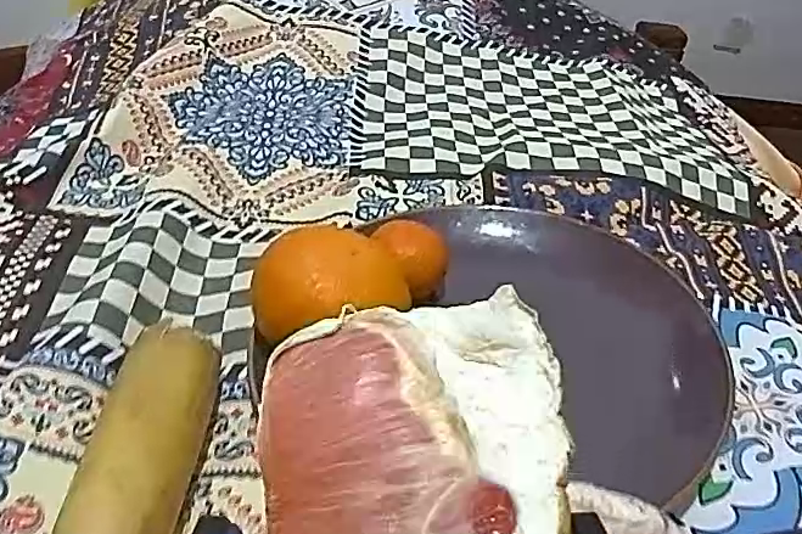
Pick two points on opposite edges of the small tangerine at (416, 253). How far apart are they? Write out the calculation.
Real span ≈ 3.5 cm
Edge pixels: (394, 221), (440, 287)
Apparent span = √((440 - 394)² + (287 - 221)²) = 80 px
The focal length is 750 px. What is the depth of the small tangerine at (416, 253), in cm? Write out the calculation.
Depth = focal length · real span / apparent span = 750 · 3.5 / 80 = 32.8 cm
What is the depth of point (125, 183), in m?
0.393
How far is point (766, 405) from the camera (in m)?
0.302
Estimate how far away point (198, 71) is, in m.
0.465
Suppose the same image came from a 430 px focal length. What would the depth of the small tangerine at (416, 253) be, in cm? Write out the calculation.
Depth = focal length · real span / apparent span = 430 · 3.5 / 80 = 18.8 cm
